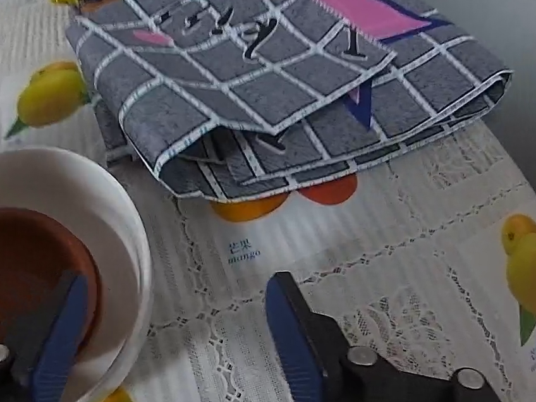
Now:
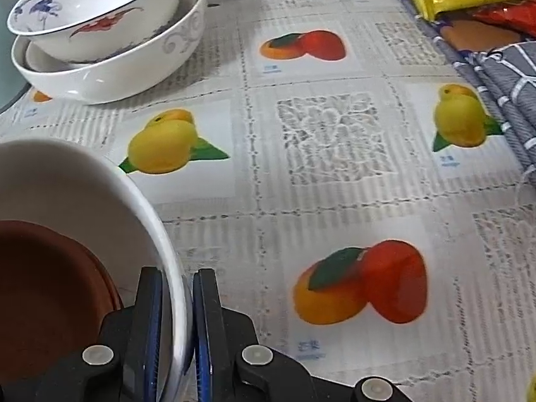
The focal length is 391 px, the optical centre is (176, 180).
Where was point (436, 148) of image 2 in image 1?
[10, 134]
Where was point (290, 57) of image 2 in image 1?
out of view
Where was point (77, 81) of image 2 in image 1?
out of view
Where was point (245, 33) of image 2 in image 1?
out of view
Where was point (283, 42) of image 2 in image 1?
out of view
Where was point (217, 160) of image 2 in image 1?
out of view
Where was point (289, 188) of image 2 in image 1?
out of view
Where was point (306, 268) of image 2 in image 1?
out of view
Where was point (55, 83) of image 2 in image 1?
out of view
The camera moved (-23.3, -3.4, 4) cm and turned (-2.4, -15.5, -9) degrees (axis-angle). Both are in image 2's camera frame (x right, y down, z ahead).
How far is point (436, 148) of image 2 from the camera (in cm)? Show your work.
In image 1: (10, 134)
Lens distortion: too large to triangulate
Depth by eye ≈ 24.4 cm
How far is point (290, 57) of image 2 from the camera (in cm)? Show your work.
In image 1: out of view, so can't triangulate
Depth by eye ≈ 33.6 cm
